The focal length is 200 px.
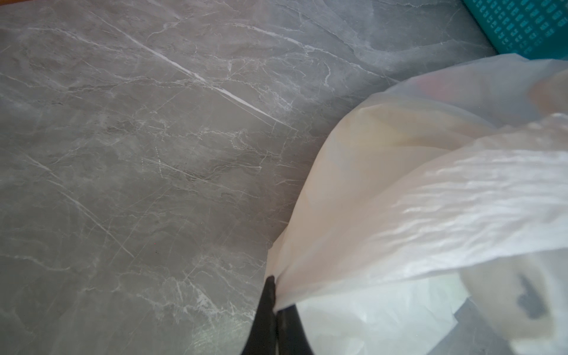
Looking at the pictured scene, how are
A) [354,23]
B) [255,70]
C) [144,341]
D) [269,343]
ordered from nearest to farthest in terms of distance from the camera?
1. [269,343]
2. [144,341]
3. [255,70]
4. [354,23]

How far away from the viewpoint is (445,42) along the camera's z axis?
32.2cm

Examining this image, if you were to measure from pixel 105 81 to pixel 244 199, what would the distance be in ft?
0.82

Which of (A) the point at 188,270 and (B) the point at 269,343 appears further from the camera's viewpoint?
(A) the point at 188,270

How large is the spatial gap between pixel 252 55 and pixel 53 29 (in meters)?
0.30

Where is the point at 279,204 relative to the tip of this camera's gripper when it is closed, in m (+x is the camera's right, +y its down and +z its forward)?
(0.001, -0.017, 0.143)

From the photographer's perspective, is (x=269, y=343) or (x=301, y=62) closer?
(x=269, y=343)

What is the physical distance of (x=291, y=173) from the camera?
25.0 cm

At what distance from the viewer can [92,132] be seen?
10.04 inches

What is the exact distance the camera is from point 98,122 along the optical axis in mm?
259

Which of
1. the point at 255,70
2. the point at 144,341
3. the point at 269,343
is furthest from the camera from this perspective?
the point at 255,70

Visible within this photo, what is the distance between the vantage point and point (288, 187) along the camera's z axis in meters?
0.24

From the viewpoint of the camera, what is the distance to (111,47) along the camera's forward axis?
293 mm

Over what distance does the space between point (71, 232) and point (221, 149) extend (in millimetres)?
185

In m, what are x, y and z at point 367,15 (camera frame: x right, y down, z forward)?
(0.151, -0.250, 0.333)

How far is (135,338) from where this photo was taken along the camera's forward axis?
196 millimetres

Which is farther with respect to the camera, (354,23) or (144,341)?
(354,23)

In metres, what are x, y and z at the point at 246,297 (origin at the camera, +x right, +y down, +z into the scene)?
(-0.033, 0.122, 0.210)

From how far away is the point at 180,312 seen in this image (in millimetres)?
204

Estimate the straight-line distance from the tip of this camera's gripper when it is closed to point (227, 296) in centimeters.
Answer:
14.4

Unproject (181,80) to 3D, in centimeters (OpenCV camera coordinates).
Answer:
(-13.7, -12.5, 28.3)

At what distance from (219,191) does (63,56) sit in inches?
11.86

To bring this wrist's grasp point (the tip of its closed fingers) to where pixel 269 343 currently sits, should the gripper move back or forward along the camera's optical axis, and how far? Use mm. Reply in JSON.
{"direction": "back", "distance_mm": 31}

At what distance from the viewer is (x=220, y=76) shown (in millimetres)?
287

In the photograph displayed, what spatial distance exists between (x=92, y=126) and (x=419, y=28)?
509 millimetres

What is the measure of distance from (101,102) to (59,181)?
10.6 centimetres

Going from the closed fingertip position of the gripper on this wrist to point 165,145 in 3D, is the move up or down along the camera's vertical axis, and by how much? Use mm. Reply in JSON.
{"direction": "up", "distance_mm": 85}
